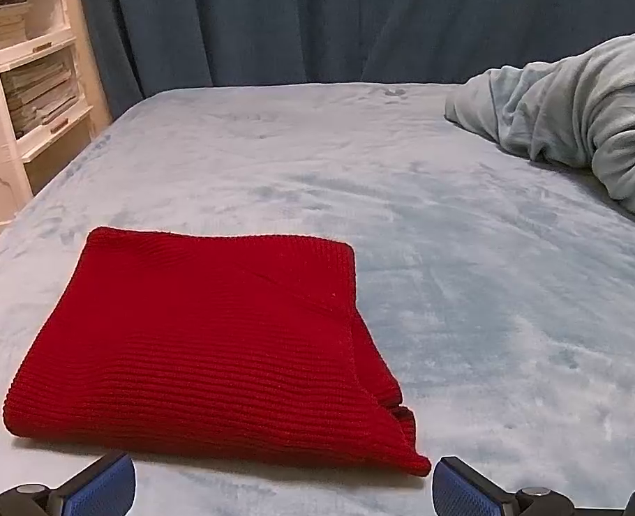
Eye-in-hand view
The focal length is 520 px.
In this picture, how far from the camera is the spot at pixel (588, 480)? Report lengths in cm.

The depth is 34.8 cm.

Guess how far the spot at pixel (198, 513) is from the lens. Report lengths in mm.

About 332 mm.

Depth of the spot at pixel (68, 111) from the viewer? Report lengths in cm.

135.2 cm or so.

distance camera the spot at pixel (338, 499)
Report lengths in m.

I'd estimate 0.345 m.

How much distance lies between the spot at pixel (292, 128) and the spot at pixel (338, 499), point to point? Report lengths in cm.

Best guess: 90.9 cm.

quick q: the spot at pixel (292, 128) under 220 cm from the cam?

Yes.

